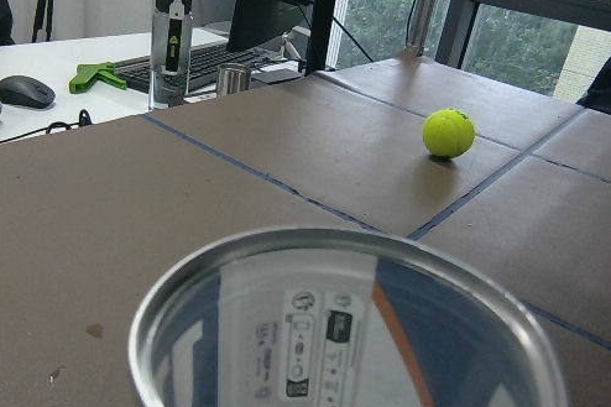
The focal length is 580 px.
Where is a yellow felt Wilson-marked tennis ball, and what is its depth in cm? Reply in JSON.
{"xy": [448, 131], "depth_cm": 74.7}
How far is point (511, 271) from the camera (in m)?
0.54
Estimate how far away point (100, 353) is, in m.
0.38
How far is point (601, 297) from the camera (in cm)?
52.7
